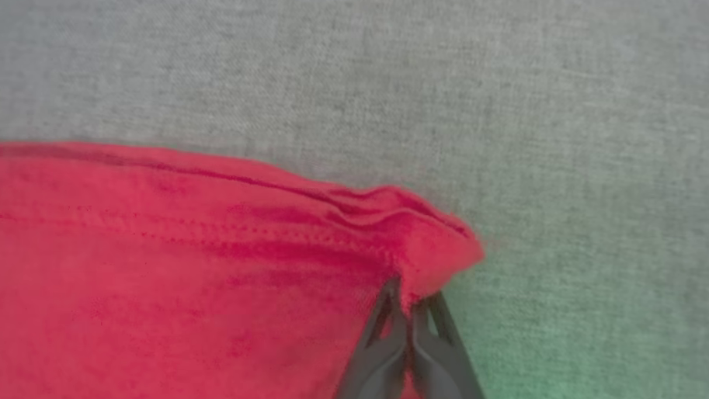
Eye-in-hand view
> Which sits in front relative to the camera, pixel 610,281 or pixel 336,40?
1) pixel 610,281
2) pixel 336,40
1
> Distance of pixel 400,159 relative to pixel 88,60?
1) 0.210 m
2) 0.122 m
2
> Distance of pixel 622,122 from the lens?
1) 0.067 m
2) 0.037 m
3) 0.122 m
3
